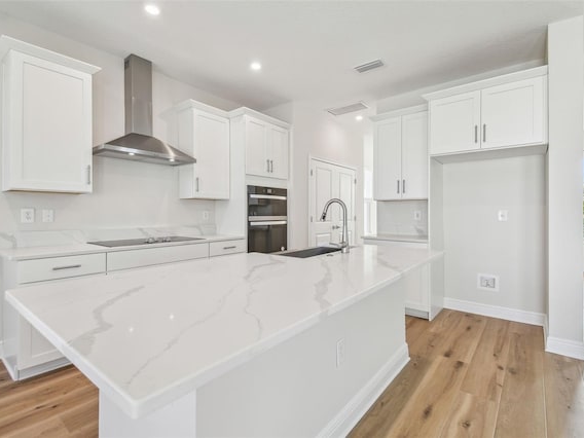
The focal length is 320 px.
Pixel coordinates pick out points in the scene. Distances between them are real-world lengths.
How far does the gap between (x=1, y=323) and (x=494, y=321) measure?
435 cm

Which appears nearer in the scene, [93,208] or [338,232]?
[93,208]

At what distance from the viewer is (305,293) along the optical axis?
108 centimetres

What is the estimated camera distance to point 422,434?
1.59m

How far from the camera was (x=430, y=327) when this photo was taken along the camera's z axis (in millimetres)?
3053

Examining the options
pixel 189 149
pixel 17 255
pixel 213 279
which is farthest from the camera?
pixel 189 149

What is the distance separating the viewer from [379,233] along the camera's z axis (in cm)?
408

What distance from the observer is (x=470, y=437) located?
5.14 ft

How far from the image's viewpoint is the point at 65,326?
768mm

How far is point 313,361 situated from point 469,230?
9.38ft

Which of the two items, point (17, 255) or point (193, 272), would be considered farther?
point (17, 255)

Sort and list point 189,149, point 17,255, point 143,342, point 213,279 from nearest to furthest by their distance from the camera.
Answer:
point 143,342, point 213,279, point 17,255, point 189,149

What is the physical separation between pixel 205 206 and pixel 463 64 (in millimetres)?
3214

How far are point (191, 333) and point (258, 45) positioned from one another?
287cm

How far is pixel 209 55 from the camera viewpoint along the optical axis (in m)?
3.09

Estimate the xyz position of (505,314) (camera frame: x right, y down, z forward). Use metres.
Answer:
(2.21, 0.98, 3.27)

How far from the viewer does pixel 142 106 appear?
3197mm

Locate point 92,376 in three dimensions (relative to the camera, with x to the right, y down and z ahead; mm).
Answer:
(-354, 280, 568)

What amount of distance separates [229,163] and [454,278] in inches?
115

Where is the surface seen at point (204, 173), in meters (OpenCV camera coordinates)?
(-0.98, -0.51, 3.56)

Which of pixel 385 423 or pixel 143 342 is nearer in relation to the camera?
pixel 143 342

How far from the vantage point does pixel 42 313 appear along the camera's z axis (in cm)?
87

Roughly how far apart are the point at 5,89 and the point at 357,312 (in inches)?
117
